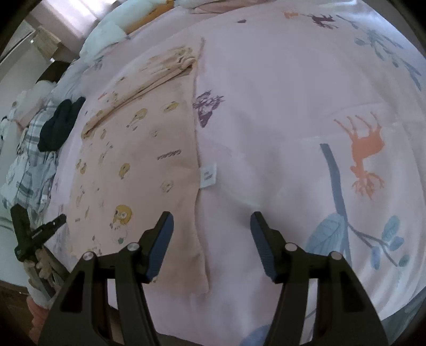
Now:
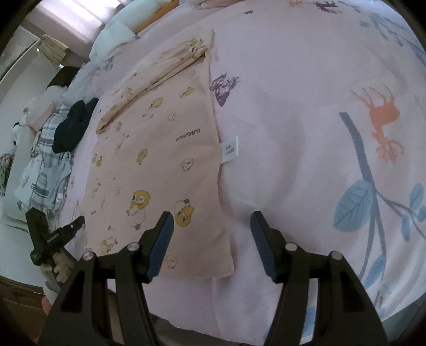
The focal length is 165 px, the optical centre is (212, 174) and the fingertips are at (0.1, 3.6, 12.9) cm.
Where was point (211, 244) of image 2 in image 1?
[188, 265]
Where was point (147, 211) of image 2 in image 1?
[129, 227]
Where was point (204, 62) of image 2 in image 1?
[191, 75]
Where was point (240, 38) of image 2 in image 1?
[229, 51]
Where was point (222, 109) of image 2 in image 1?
[203, 130]
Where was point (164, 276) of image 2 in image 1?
[149, 289]
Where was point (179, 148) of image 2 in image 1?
[160, 168]
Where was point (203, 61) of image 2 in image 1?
[189, 73]
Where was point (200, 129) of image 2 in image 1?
[181, 150]
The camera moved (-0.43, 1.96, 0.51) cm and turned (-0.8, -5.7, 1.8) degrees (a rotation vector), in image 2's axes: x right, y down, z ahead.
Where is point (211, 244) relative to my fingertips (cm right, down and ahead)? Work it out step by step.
Match in image 1: (188, 265)
Lens distortion: too large to triangulate
Estimated depth: about 11.6 cm
Right of the camera: about -0.1 cm
Down from the camera: about 5.3 cm
Offset = (right, down, depth) - fingertips = (-0.1, 5.3, 11.6) - (0.1, 3.6, 12.9) = (-0.2, 1.7, -1.3) cm
If I closed now, would that point be between the fingertips? maybe
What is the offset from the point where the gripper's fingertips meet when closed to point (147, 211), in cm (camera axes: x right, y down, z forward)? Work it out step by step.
Match in image 1: (129, 227)
Lens distortion: too large to triangulate
Estimated depth: about 16.3 cm
Right of the camera: about -7.0 cm
Down from the camera: about 4.0 cm
Offset = (right, down, depth) - fingertips = (-7.0, 4.0, 16.3) - (0.1, 3.6, 12.9) = (-7.1, 0.4, 3.4) cm
If I closed now, would that point be between the fingertips? no
